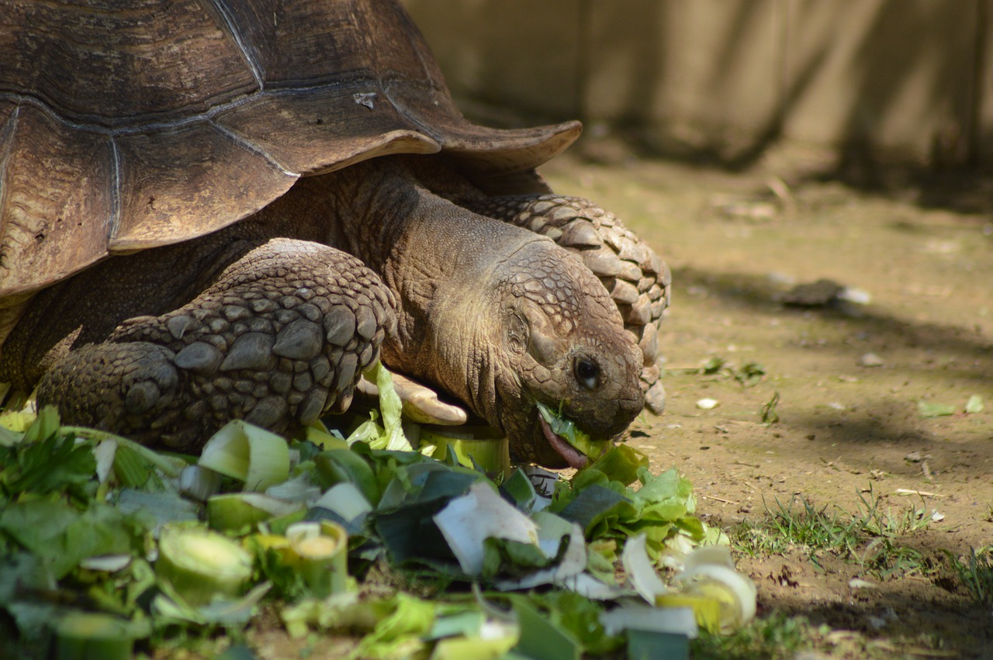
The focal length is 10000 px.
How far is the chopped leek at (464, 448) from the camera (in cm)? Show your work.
Endpoints: (421, 427), (510, 463)
True span ≈ 5.7 cm
Apparent span = √((510 - 421)² + (463 - 427)²) = 96 px
Distance = focal length × true span / apparent span = 10000 × 5.7 / 96 = 593.8 cm
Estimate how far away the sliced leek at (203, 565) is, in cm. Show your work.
Endpoints: (155, 565), (251, 565)
True span ≈ 5.5 cm
Apparent span = 251 - 155 = 96 px
Distance = focal length × true span / apparent span = 10000 × 5.5 / 96 = 572.9 cm
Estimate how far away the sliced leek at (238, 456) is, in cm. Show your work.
Endpoints: (211, 437), (287, 479)
True span ≈ 5.1 cm
Apparent span = √((287 - 211)² + (479 - 437)²) = 87 px
Distance = focal length × true span / apparent span = 10000 × 5.1 / 87 = 586.2 cm
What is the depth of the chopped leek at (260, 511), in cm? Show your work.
Endpoints: (206, 511), (304, 507)
True span ≈ 5.7 cm
Apparent span = √((304 - 206)² + (511 - 507)²) = 98 px
Distance = focal length × true span / apparent span = 10000 × 5.7 / 98 = 581.6 cm
